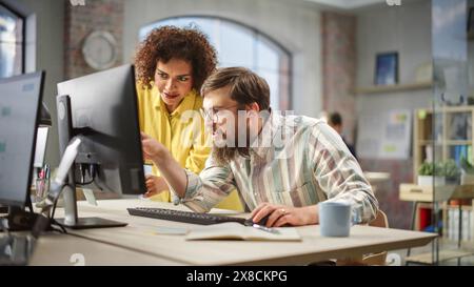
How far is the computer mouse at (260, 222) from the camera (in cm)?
167.0
